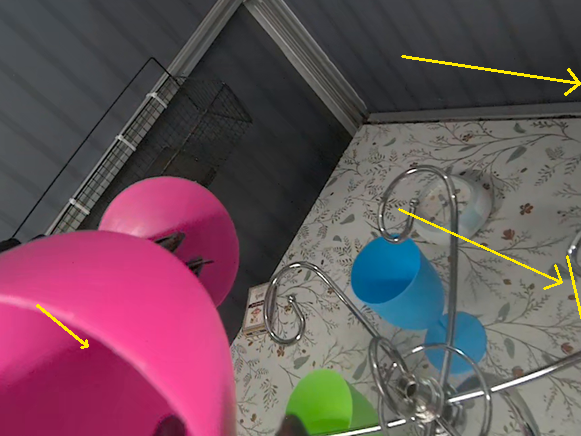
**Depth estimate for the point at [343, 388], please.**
The point at [343, 388] has a depth from the camera of 0.484 metres.

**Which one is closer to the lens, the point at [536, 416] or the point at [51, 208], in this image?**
Between the point at [536, 416] and the point at [51, 208], the one more in the foreground is the point at [536, 416].

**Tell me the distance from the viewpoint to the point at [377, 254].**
The camera is separated from the point at [377, 254] by 0.552 metres.

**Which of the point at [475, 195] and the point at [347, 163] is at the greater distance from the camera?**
Comparing the point at [347, 163] and the point at [475, 195], the more distant object is the point at [347, 163].

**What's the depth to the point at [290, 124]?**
The camera's distance to the point at [290, 124] comes out to 0.952 metres.

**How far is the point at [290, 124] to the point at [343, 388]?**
The segment joining the point at [290, 124] and the point at [343, 388] has a length of 0.584 metres.

